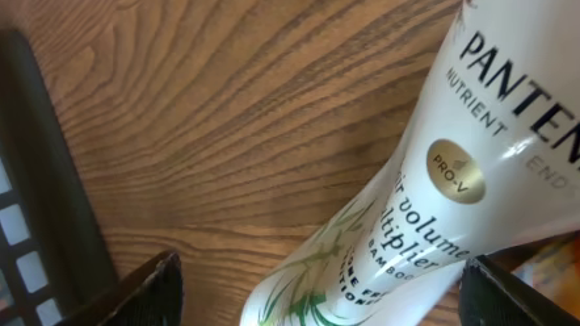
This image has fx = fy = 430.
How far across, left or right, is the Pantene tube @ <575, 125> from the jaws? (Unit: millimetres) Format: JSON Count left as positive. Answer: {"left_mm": -37}
